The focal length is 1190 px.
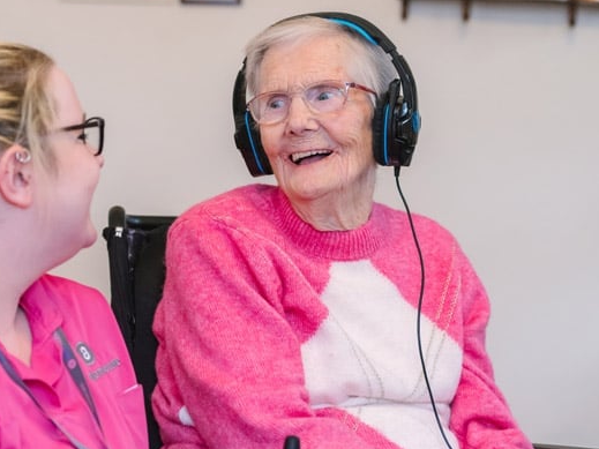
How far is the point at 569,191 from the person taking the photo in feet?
9.63

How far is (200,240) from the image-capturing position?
1893 millimetres

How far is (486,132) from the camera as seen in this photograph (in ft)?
9.50

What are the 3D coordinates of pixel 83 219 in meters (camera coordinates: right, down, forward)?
(-0.28, -0.01, 1.52)

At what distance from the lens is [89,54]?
276cm

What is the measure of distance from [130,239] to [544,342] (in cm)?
126

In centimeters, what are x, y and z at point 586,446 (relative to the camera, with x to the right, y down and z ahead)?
(72, 56, 298)

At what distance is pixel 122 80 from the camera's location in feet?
9.09

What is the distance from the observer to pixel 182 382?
6.15 feet

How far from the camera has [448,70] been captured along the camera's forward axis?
2.86 m

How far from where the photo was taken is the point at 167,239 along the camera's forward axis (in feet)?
6.52

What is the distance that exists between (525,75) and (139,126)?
3.09 feet

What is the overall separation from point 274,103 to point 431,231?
37 cm

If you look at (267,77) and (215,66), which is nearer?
(267,77)

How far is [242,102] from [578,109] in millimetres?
1192

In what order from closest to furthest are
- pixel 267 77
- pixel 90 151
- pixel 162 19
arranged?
pixel 90 151, pixel 267 77, pixel 162 19

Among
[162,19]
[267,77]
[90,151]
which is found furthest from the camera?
[162,19]

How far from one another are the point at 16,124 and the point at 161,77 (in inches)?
53.3

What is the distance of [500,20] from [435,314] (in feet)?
3.63

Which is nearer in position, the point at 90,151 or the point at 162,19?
the point at 90,151

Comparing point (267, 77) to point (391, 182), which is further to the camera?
point (391, 182)

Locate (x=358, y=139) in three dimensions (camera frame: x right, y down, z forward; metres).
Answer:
(0.10, -0.14, 1.98)

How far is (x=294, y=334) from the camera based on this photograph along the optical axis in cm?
190
